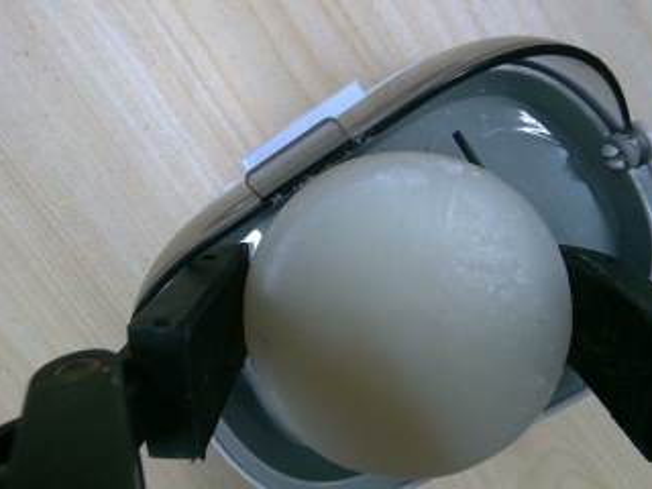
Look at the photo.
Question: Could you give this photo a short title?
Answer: Gripper Above a Grey Container

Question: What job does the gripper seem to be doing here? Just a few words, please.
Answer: Moving a ball into or out of a container

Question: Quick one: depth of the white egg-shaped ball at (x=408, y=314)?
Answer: The depth is 7.4 centimetres.

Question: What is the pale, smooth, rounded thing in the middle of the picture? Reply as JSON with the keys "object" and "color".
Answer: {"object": "ball", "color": "off-white"}

